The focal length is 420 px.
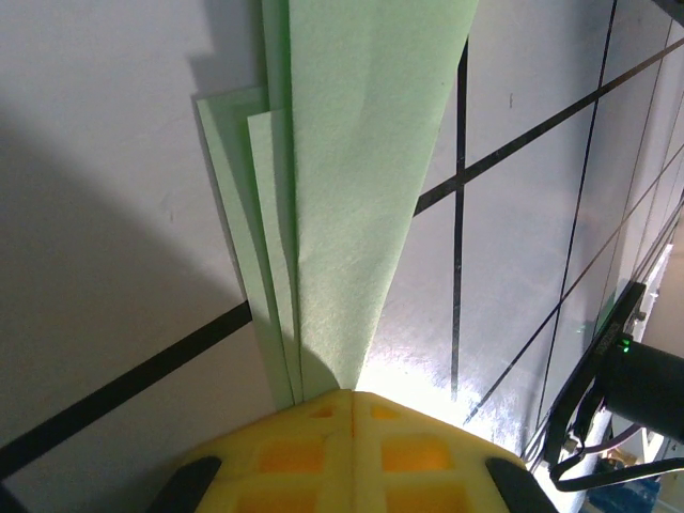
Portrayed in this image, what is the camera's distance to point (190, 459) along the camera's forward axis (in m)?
0.066

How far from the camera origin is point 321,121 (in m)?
0.063

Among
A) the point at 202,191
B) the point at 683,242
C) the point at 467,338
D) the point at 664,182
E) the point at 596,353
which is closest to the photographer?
the point at 202,191

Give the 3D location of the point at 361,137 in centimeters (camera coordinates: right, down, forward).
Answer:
(0.4, -2.0, 7.0)

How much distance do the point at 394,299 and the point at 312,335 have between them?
27 millimetres

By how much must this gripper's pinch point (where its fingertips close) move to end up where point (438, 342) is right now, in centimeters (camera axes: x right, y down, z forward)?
(2.7, -1.0, 2.8)

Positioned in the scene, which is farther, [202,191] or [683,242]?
[683,242]

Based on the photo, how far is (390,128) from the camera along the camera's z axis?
7.5 cm

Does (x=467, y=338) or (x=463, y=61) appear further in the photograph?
(x=467, y=338)

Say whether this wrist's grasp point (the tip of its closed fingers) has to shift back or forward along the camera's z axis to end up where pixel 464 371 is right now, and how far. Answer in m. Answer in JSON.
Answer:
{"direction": "forward", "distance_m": 0.050}

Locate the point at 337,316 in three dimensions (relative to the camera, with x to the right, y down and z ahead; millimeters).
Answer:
(-1, 11, 80)

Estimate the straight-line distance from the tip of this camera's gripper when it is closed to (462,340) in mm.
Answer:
56

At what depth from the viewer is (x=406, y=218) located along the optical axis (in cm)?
8.5

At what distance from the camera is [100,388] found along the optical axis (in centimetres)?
5.4

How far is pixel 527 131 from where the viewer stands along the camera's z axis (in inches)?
4.89

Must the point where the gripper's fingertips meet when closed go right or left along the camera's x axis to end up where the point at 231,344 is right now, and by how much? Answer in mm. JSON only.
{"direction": "left", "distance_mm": 19}

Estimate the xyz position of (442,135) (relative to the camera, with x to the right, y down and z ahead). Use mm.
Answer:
(23, -27, 92)

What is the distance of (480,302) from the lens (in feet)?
0.447

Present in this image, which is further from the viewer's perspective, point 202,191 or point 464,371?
point 464,371

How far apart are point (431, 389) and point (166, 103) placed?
0.357 ft

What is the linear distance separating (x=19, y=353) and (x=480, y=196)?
104mm

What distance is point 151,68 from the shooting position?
47mm

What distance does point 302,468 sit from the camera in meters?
0.070

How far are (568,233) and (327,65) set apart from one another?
0.537 ft

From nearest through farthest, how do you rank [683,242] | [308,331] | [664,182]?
[308,331]
[664,182]
[683,242]

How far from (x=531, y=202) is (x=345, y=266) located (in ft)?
0.309

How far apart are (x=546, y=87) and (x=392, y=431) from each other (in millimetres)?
110
